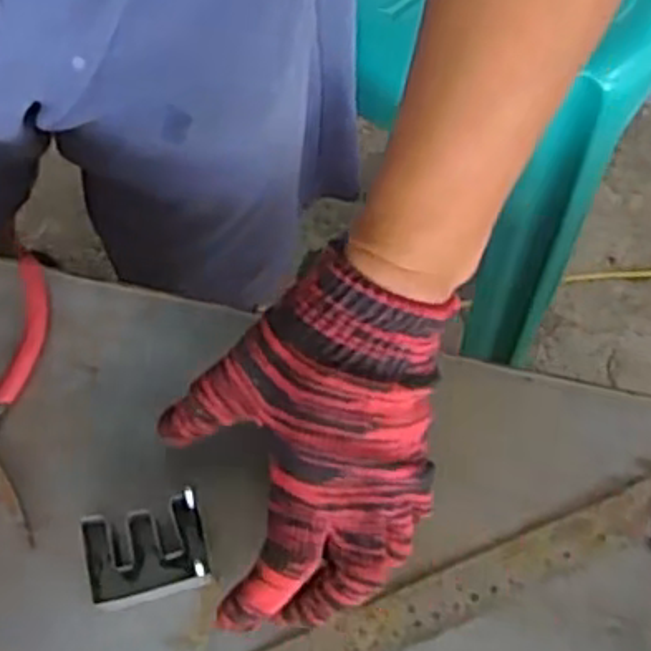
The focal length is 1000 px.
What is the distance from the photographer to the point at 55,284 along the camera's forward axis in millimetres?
515

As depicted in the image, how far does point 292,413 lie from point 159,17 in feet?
0.684

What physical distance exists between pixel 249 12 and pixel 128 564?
0.278m

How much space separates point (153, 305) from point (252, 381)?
4.26 inches

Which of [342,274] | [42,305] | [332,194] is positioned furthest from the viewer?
[332,194]

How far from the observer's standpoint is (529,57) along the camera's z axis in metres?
0.373

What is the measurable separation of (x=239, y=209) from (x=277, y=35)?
146mm

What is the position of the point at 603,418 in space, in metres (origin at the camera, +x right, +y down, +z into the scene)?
(0.143, 0.047, 0.519)

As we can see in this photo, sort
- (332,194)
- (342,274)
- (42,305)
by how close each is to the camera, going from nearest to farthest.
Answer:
(342,274) → (42,305) → (332,194)

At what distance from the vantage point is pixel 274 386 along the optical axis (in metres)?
0.431

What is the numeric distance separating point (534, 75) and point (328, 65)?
30.2 centimetres

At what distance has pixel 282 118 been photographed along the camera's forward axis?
607mm

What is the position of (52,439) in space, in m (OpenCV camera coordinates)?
(-0.135, 0.056, 0.490)

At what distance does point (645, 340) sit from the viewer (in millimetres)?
1354

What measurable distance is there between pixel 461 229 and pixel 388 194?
0.034 meters

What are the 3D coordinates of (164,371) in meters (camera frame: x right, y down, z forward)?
(-0.083, 0.023, 0.510)

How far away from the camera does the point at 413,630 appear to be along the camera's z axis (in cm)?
47.1

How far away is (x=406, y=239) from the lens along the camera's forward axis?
41.2 centimetres

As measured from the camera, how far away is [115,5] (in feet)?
1.530

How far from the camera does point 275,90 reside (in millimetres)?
572

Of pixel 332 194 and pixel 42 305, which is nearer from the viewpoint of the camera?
pixel 42 305
